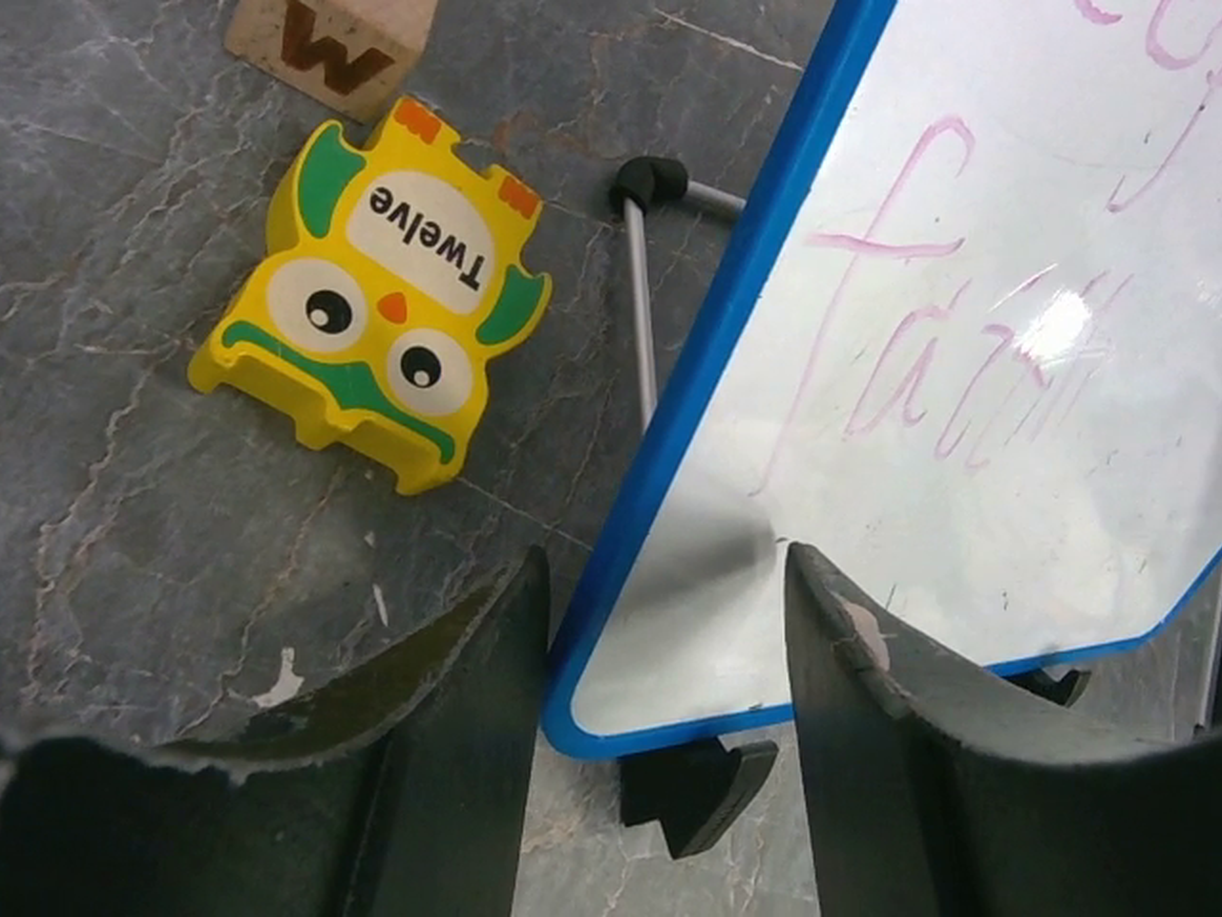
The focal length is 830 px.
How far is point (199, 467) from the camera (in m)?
0.145
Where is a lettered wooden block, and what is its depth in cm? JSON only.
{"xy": [333, 46], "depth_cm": 15.5}
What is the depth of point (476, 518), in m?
0.178
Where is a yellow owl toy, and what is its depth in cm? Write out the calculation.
Location: (390, 297)
Opposite edges: (311, 445), (458, 157)
Size in pixels = sqrt((458 - 311)**2 + (445 - 157)**2) = 323 px
Real size ~ 6.6 cm
Depth = focal length * real size / size in pixels = 830 * 6.6 / 323 = 17.0 cm
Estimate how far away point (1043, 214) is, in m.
0.137
